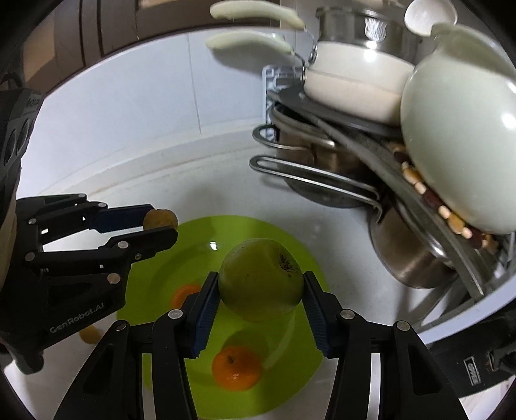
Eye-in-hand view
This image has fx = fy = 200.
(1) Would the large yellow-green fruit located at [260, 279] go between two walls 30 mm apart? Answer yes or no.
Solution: No
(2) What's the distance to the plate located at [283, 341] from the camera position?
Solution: 157 mm
